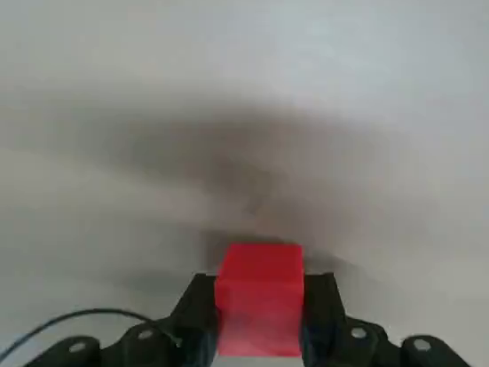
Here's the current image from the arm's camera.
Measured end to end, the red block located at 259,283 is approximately 4.6 centimeters.
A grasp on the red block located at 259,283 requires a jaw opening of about 3.1 centimeters.
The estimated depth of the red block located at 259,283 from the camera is 12.2 centimeters.
